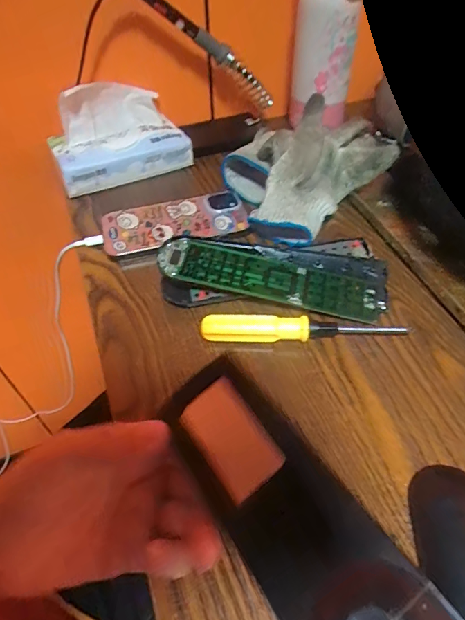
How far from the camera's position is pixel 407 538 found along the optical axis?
0.22 m

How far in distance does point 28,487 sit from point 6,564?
0.04m

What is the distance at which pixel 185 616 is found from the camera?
0.20 metres

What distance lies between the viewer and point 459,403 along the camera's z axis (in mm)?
276

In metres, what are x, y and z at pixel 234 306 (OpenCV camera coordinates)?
(0.002, -0.003, 0.336)

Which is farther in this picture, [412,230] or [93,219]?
[93,219]

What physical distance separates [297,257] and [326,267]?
26 millimetres

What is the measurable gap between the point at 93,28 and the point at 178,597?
1.409 feet

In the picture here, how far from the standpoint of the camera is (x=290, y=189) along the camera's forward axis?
0.37m

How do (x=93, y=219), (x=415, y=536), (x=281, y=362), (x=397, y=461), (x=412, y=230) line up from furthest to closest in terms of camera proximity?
1. (x=93, y=219)
2. (x=412, y=230)
3. (x=281, y=362)
4. (x=397, y=461)
5. (x=415, y=536)

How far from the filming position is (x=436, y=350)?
0.997ft

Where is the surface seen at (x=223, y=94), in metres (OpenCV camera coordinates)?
(-0.011, -0.260, 0.486)

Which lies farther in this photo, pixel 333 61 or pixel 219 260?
pixel 333 61

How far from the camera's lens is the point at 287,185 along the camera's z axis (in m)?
0.37

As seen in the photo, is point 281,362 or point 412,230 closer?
point 281,362

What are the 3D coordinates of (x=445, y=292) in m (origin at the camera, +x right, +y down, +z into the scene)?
(0.174, -0.014, 0.330)

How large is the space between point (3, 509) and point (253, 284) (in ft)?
0.71

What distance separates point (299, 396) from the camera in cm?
28.1

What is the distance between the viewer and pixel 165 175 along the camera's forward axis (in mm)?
469

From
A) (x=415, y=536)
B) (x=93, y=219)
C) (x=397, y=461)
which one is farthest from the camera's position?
(x=93, y=219)

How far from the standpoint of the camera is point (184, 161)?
461mm

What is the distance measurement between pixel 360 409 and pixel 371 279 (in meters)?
0.11

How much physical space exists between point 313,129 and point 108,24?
21.0 centimetres
